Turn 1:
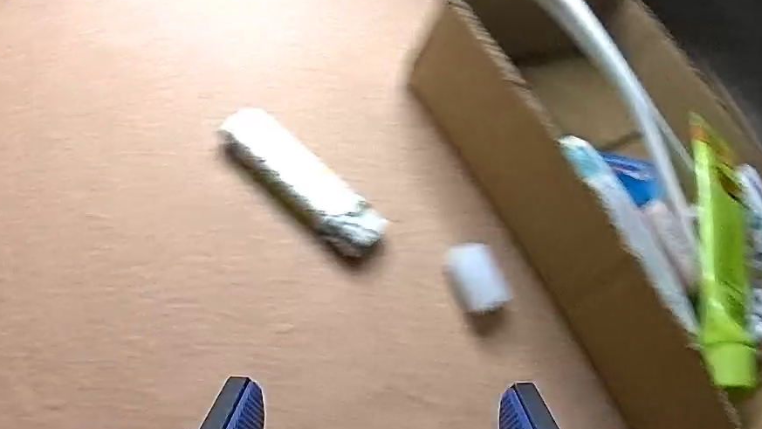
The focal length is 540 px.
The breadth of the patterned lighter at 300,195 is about 2.5 cm.
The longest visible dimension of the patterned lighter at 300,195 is 8.8 cm.
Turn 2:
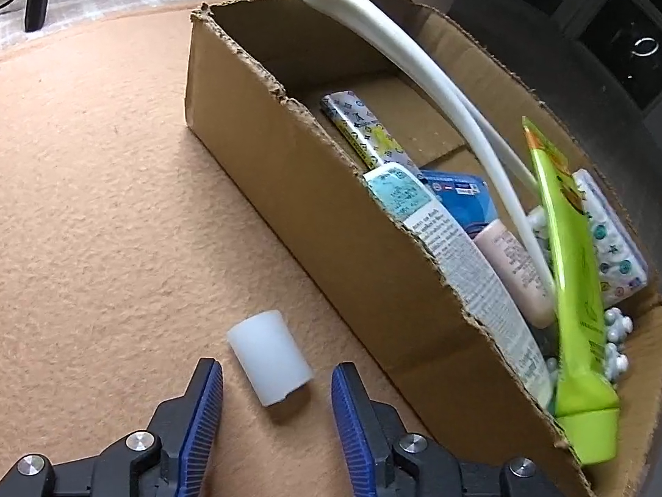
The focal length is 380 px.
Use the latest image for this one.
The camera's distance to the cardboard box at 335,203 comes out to 11.0 cm.
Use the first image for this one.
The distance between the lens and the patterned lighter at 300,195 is 22.2 cm.
